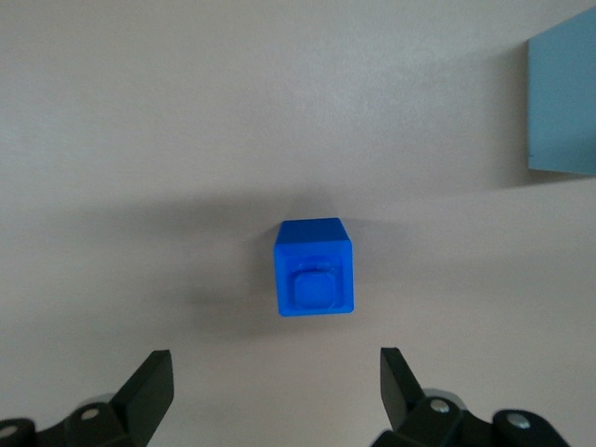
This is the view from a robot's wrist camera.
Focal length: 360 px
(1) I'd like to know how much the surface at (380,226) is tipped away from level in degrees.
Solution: ~0°.
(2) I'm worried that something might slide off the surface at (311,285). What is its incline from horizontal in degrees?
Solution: ~5°.
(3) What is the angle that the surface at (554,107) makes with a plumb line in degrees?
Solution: ~0°.
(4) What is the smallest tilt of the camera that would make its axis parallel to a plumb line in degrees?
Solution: ~11°.
